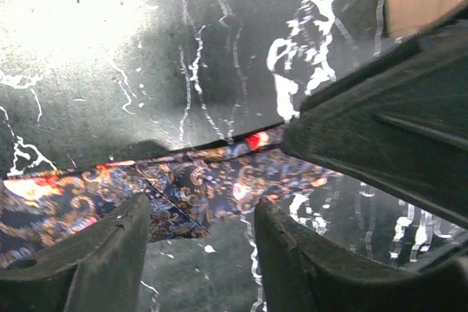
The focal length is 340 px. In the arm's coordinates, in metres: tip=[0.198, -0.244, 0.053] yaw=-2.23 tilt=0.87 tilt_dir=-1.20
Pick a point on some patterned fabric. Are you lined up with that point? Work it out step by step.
Patterned fabric: pixel (203, 186)
Going straight down, the gripper lands at: (175, 191)
Error right in the picture ≈ 0.018 m
Error up in the picture ≈ 0.000 m
Picture right, in the arm's axes = (cos(yaw), sin(yaw)) = (cos(-2.23), sin(-2.23)) = (-0.612, -0.790)
Picture up, in the arm's axes = (-sin(yaw), cos(yaw)) = (0.790, -0.612)
Move = error right × picture right + error up × picture up = 0.018 × (-0.612, -0.790) + 0.000 × (0.790, -0.612) = (-0.011, -0.014) m
New position = tip + move = (0.198, -0.244) + (-0.011, -0.014) = (0.187, -0.258) m
Length of the move = √((-0.011)² + (-0.014)²) = 0.018 m
Lined up (within 0.02 m)? 0.018 < 0.02, so yes
